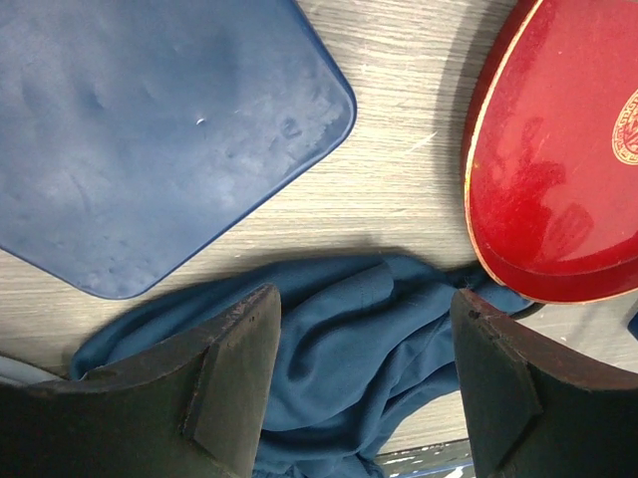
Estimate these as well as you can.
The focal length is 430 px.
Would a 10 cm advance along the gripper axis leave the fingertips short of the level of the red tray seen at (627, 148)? yep
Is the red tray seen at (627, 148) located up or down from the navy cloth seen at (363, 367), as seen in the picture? up
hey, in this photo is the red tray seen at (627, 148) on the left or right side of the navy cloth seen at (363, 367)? right
